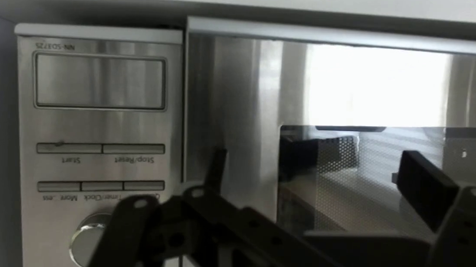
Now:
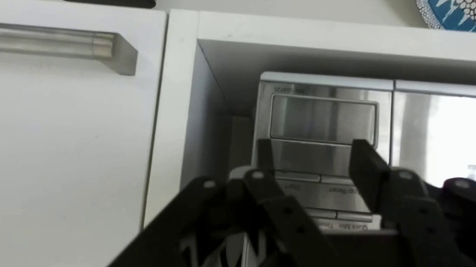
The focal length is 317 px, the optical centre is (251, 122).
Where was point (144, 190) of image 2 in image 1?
out of view
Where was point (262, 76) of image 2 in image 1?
[17, 30]
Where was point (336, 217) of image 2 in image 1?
[123, 188]
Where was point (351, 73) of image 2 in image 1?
[157, 20]
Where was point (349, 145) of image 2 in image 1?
[135, 109]
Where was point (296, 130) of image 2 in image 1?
[70, 94]
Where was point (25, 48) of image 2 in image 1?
out of view
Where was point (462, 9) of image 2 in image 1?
out of view
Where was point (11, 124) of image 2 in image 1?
out of view
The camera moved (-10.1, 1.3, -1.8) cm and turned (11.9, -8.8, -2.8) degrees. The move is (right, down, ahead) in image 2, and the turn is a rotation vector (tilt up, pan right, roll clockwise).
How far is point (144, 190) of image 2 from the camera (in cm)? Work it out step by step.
Match in image 1: out of view, so can't triangulate
Depth by eye ≈ 19.2 cm
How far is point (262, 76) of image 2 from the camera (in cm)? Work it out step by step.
Match in image 1: (17, 30)
Lens distortion: small
Without the rotation = (17, 30) rotated by (-11.9, 8.8, 2.8) degrees = (95, 95)
Shift in x = 95 − 262 = -167 px
Pixels from centre = 95 − 251 = -156 px
Depth = (focal length × move right − pixels from centre × move ahead) / shift = (317 × (-10.1) − (-156) × (-1.8)) / (-167) = (-3201.7 − 280.8) / (-167) = -3482.5 / (-167) = 20.9 cm
